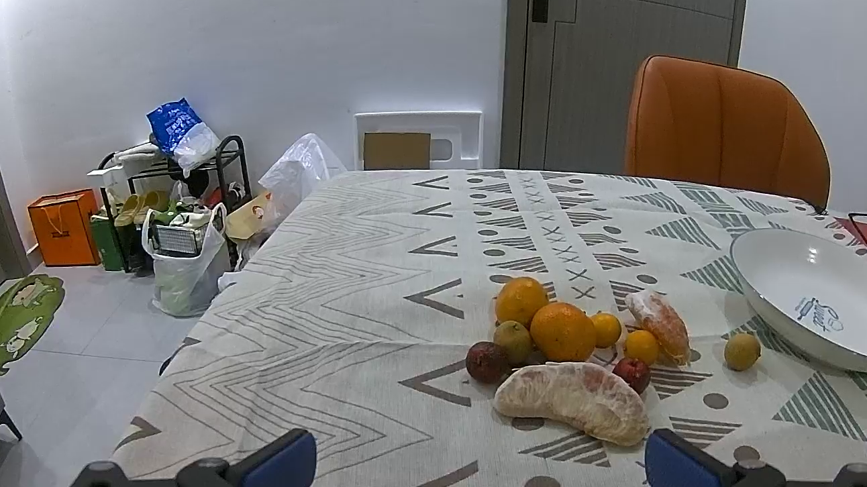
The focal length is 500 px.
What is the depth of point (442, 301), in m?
0.366
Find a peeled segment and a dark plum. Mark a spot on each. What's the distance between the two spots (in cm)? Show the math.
Peeled segment: pixel (658, 323), depth ≈ 31.2 cm
Dark plum: pixel (486, 361), depth ≈ 29.7 cm
Offset in the image plane ≈ 11.5 cm
Depth offset = 31.2 - 29.7 = 1.5 cm
Distance = sqrt(offset in the image plane^2 + depth offset^2) = sqrt(11.5^2 + 1.5^2) = 11.6 cm
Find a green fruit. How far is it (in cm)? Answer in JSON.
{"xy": [513, 341], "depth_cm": 30.9}
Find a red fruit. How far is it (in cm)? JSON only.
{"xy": [631, 373], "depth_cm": 29.2}
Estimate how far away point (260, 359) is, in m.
0.310
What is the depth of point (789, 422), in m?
0.275
